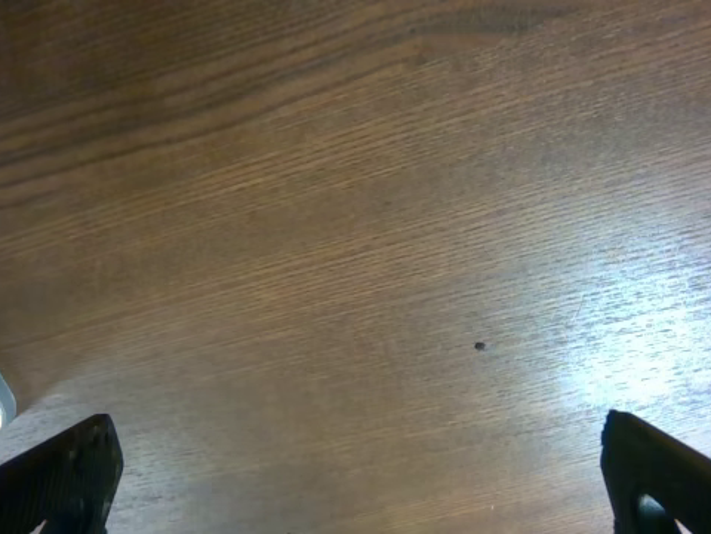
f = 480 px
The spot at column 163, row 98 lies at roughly 0.212 metres from the camera.
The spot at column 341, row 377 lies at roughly 0.252 metres from the camera.
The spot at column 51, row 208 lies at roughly 0.229 metres from the camera.
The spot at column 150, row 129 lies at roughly 0.216 metres from the camera.
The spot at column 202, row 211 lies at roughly 0.227 metres from the camera.
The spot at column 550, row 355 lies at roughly 0.244 metres from the camera.
